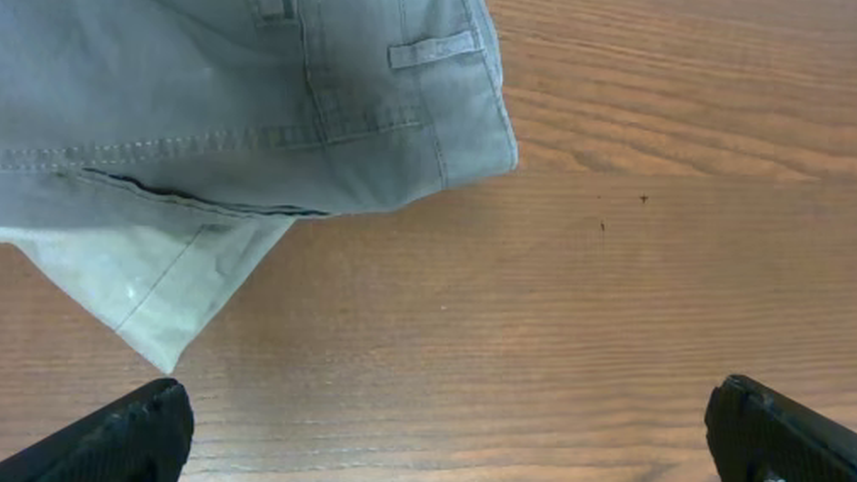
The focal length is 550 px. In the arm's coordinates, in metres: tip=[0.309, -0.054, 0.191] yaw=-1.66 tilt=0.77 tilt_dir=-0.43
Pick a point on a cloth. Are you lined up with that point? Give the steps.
Cloth: pixel (201, 68)
Going straight down, the gripper lands at: (325, 373)
Offset right in the picture ≈ -0.062 m
Offset up in the picture ≈ 0.108 m
Picture right, in the arm's axes = (cos(yaw), sin(yaw)) = (cos(-1.66), sin(-1.66)) = (-0.089, -0.996)
Picture up, in the arm's axes = (-sin(yaw), cos(yaw)) = (0.996, -0.089)
Move = offset right × picture right + offset up × picture up = -0.062 × (-0.089, -0.996) + 0.108 × (0.996, -0.089) = (0.113, 0.052) m
Goal = tip + move = (0.309, -0.054) + (0.113, 0.052) = (0.422, -0.002) m
Distance to move = √(0.113² + 0.052²) = 0.124 m
Lined up (within 0.02 m)? 0.124 ≥ 0.02, so no
